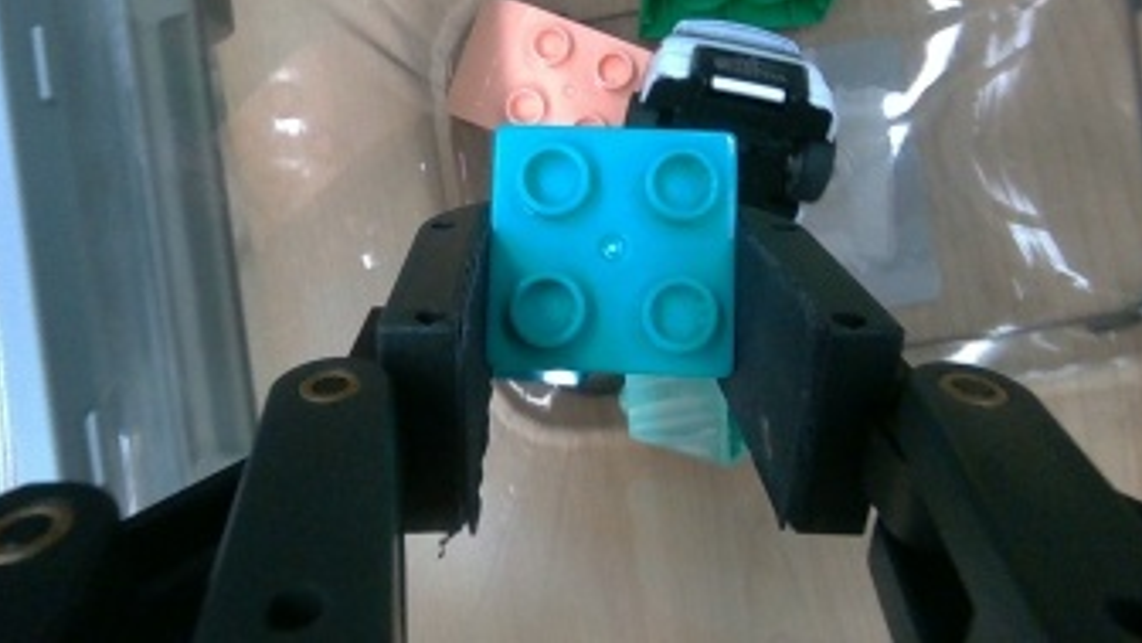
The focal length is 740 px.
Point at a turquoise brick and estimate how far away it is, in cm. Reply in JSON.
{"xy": [616, 209], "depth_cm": 10.0}
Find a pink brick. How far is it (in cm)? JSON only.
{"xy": [552, 73], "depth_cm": 17.9}
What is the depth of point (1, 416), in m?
0.208
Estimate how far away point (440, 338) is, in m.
0.074
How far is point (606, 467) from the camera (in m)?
0.203
